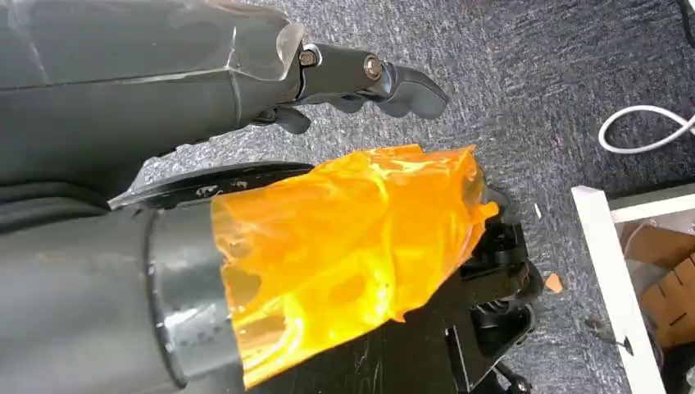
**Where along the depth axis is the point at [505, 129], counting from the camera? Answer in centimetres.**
53.6 cm

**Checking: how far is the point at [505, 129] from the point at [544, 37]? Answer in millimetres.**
139 mm

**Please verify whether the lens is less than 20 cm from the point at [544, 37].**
No

